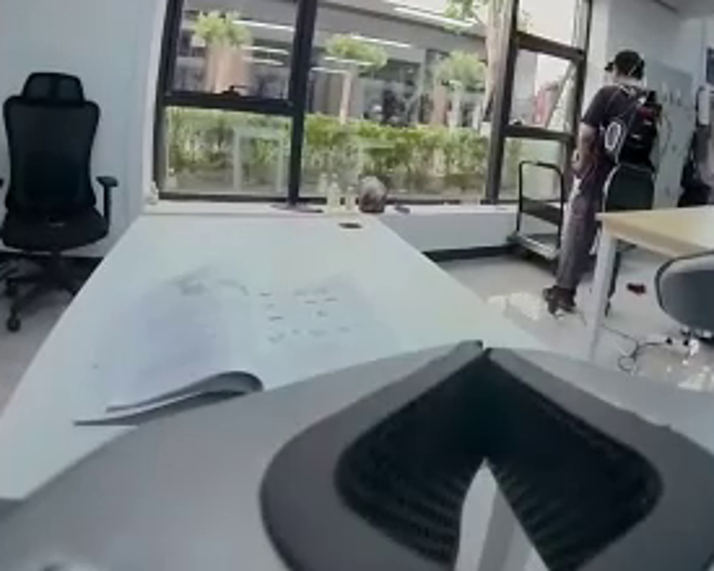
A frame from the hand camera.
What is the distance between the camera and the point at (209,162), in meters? 2.64 m
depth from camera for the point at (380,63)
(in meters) 2.58 m
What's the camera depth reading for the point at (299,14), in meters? 2.29 m
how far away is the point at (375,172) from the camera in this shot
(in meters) 2.90 m
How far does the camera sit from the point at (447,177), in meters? 3.06 m
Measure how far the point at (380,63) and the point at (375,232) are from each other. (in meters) 2.17 m
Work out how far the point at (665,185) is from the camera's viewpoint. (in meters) 2.82 m
